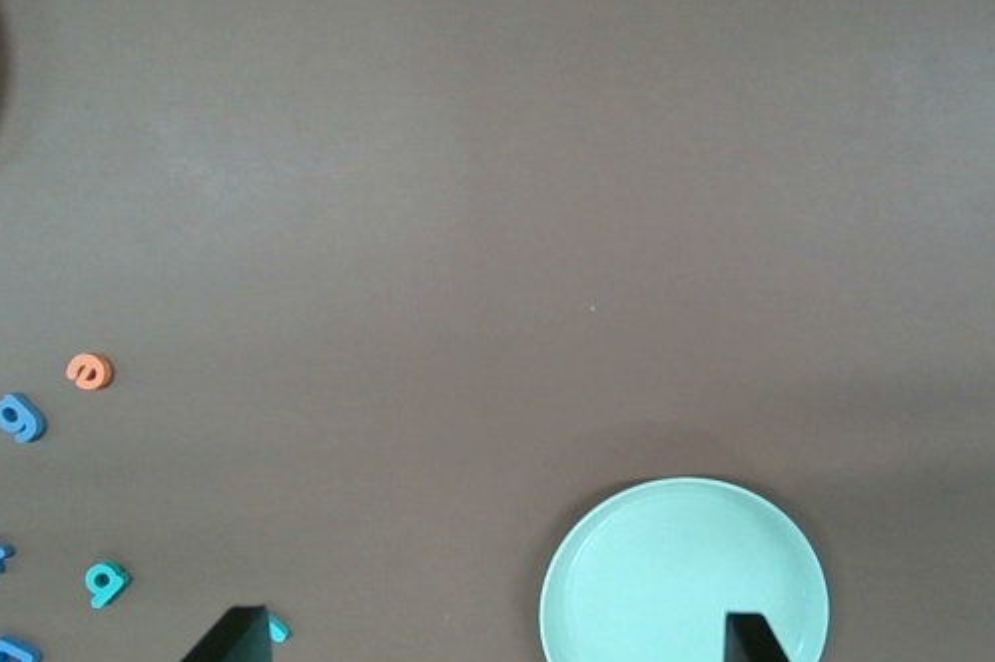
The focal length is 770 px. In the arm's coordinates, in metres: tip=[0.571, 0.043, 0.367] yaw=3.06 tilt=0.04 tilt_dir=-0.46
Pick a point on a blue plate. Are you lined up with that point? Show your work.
Blue plate: at (676, 553)
Going straight down, the gripper lands at: (553, 379)
Offset right in the image ≈ 0.085 m
Offset up in the image ≈ -0.126 m
Image right, in the arm's axes = (cos(yaw), sin(yaw)) = (cos(3.06), sin(3.06)) = (-0.997, 0.082)
Image up, in the arm's axes = (-sin(yaw), cos(yaw)) = (-0.082, -0.997)
Move = offset right × image right + offset up × image up = 0.085 × (-0.997, 0.082) + (-0.126) × (-0.082, -0.997) = (-0.074, 0.133) m
Goal = tip + move = (0.571, 0.043) + (-0.074, 0.133) = (0.497, 0.176) m
Length of the move = √((-0.074)² + 0.133²) = 0.152 m
Lined up (within 0.02 m)? 0.152 ≥ 0.02, so no
